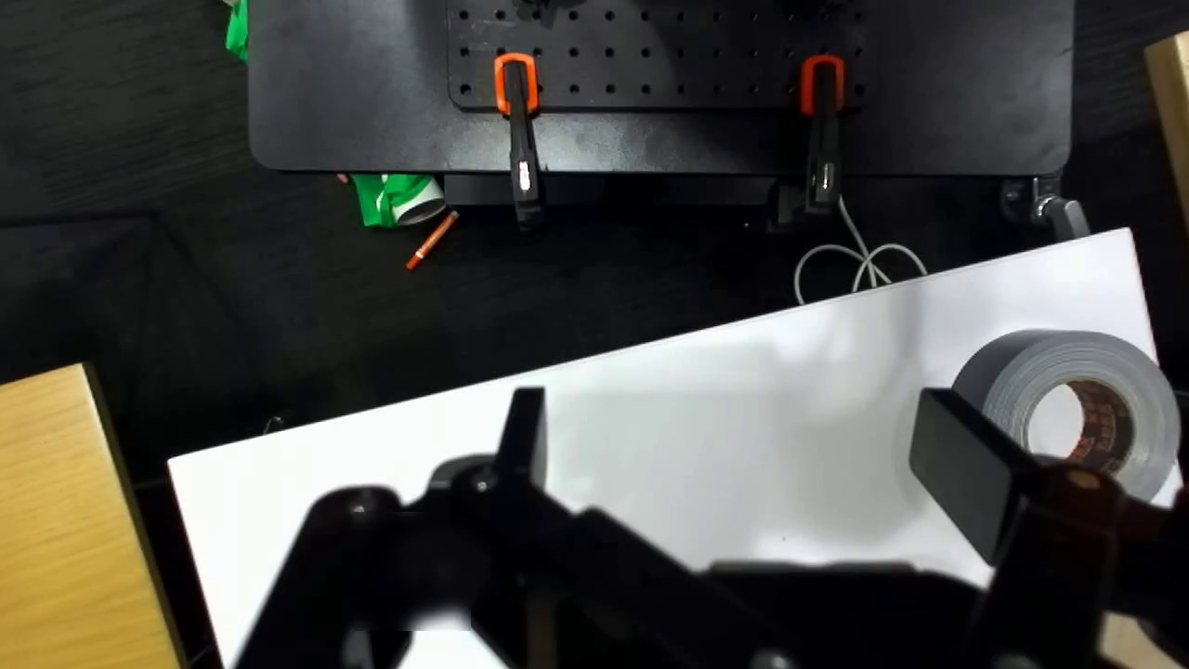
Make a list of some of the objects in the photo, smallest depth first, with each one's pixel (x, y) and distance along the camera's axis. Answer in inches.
- orange black clamp: [516, 88]; 18.2 in
- gray duct tape roll: [1130, 433]; 18.8 in
- orange black clamp: [822, 86]; 18.8 in
- black perforated metal plate: [601, 54]; 19.4 in
- green plastic bag: [379, 195]; 44.7 in

